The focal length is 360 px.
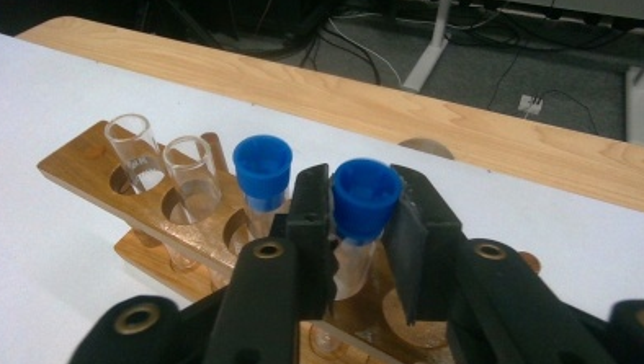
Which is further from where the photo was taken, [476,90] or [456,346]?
[476,90]

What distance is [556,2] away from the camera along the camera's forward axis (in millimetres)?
1261

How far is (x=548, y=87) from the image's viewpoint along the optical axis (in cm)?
136.0

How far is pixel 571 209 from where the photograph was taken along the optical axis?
231mm

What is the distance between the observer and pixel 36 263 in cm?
21.8

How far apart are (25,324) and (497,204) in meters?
0.29

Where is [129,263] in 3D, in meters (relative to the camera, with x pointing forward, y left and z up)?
(0.213, 0.115, -0.049)

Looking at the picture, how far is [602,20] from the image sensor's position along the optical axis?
159.6cm

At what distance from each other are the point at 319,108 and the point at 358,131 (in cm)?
5.0

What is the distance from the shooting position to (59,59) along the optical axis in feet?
1.25

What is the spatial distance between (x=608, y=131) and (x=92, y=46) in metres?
1.48

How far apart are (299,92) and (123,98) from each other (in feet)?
0.55

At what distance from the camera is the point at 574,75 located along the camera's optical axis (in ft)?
4.61

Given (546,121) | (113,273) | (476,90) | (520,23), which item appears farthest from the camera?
(520,23)

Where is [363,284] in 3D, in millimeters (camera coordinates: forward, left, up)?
(94, -11, -27)

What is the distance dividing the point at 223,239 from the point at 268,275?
0.217ft

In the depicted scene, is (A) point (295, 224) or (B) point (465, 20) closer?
(A) point (295, 224)

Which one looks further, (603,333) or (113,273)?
(113,273)

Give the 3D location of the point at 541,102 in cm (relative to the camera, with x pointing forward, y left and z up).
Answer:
(130.8, -81.9, 29.9)

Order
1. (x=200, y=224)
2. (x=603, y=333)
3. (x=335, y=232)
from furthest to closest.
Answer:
(x=200, y=224) > (x=335, y=232) > (x=603, y=333)

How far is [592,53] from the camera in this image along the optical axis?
1503 mm

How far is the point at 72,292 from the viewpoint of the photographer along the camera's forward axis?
0.669 ft

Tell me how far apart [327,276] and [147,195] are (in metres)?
0.09
